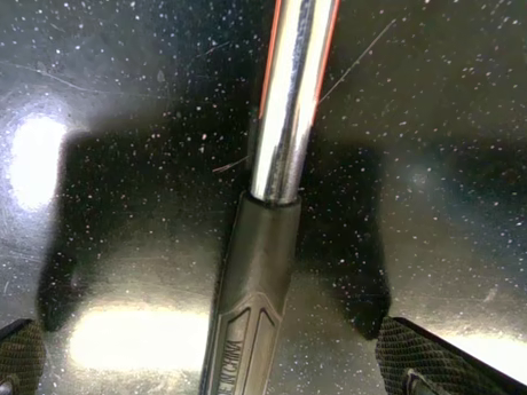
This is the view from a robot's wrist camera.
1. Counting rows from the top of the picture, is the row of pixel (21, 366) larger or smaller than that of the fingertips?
larger
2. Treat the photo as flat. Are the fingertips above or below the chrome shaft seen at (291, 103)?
below
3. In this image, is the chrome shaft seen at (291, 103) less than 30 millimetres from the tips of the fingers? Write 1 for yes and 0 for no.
0
